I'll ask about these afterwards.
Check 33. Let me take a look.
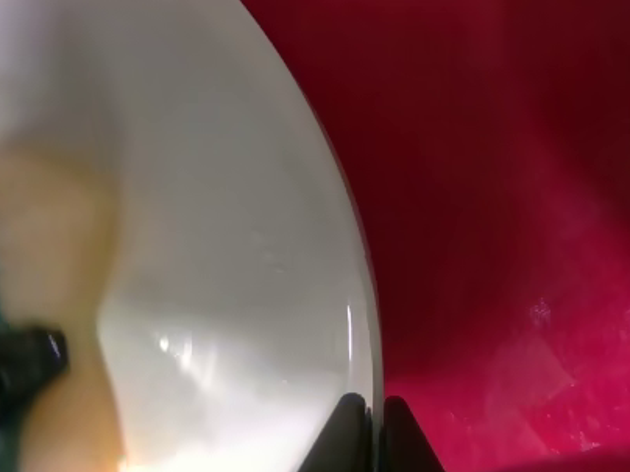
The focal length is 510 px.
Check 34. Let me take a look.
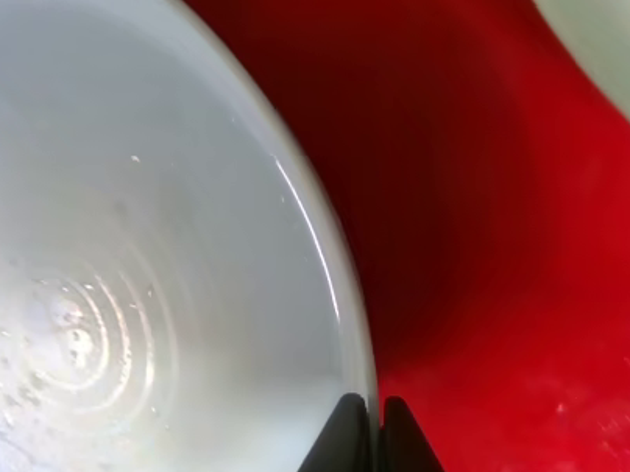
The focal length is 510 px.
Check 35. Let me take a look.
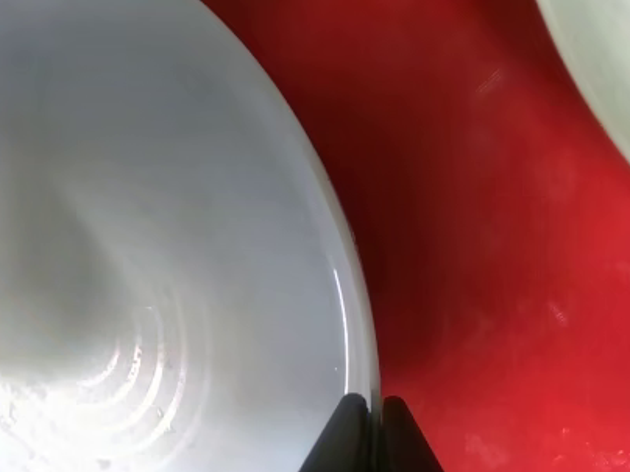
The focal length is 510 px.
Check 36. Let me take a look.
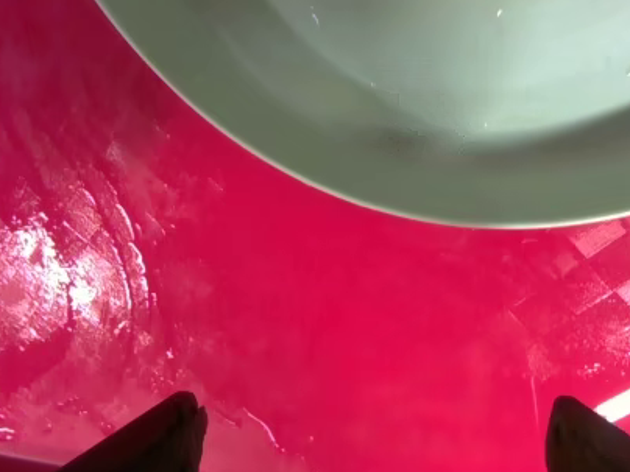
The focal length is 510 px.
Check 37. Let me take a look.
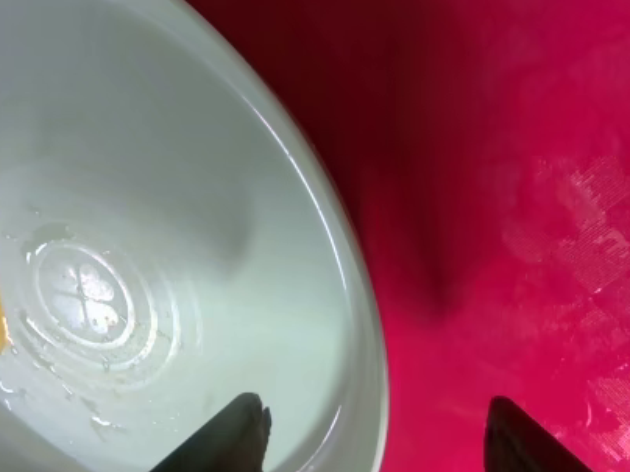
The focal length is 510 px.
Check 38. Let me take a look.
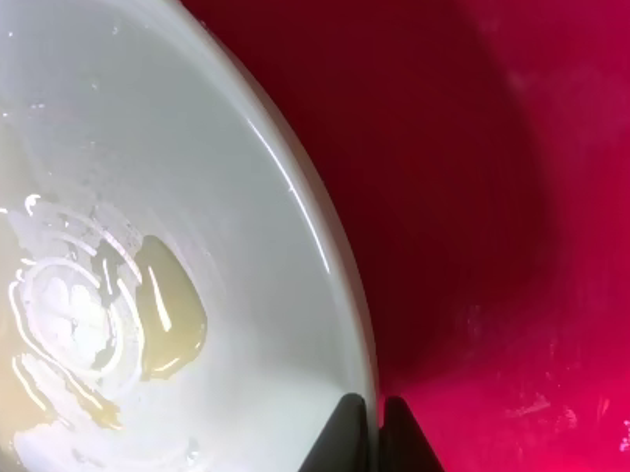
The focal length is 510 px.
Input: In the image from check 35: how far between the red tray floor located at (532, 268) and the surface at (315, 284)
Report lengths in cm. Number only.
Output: 4.7
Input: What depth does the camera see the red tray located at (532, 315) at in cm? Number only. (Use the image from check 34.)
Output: 9.5
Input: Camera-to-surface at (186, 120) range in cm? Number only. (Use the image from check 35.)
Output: 12.2
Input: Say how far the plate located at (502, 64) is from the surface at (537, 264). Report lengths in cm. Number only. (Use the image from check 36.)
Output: 5.4
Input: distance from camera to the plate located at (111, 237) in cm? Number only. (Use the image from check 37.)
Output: 12.7
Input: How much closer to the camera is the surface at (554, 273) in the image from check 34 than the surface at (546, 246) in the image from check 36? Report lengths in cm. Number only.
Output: 3.8
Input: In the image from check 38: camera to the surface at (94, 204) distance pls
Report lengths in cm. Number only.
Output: 13.1
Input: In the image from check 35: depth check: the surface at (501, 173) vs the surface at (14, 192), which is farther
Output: surface at (14, 192)
